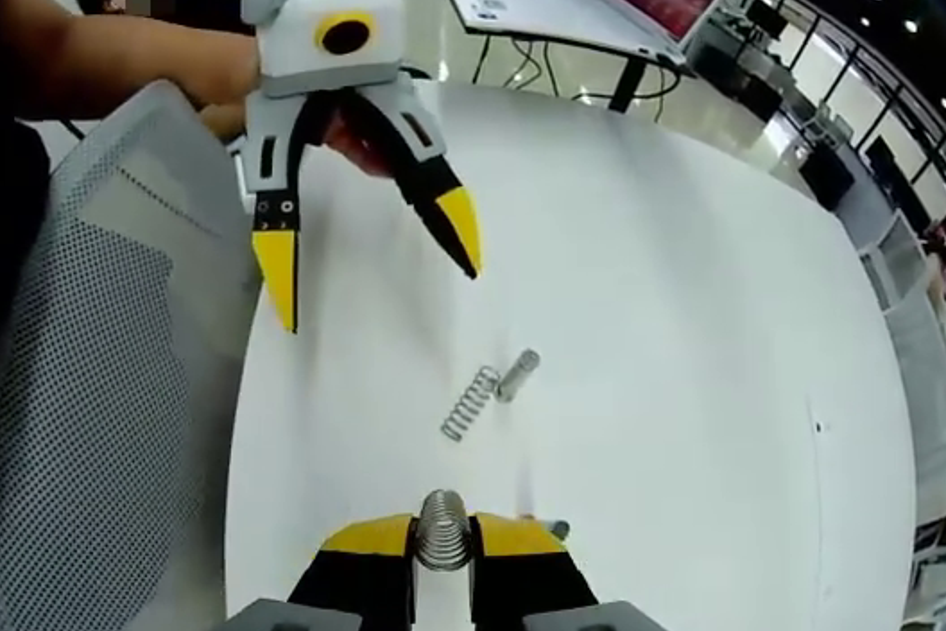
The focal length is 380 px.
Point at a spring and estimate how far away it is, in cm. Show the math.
Location: (473, 398)
Edge pixels: (448, 436), (494, 370)
Size in the image = √((494 - 448)² + (436 - 370)²) = 80 px
True size ≈ 5.5 cm
Distance = focal length × true size / size in the image = 380 × 5.5 / 80 = 26.1 cm
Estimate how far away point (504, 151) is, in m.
0.361
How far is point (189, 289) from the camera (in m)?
0.227
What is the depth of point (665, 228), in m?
0.337
